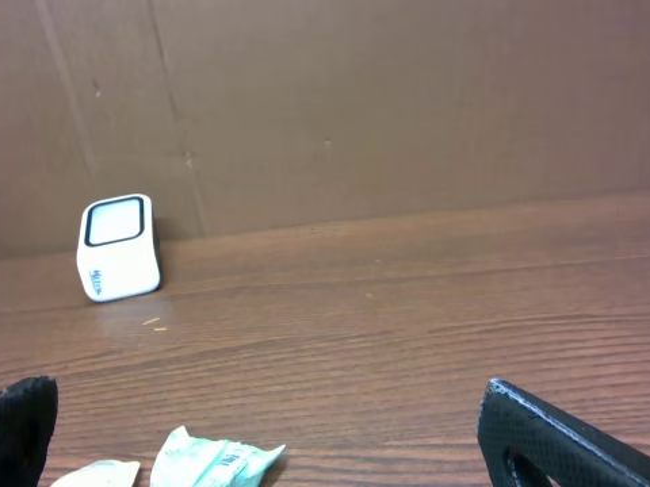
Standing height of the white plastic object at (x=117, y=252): 9 centimeters
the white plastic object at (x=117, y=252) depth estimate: 51 centimeters
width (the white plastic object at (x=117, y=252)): 9 centimeters
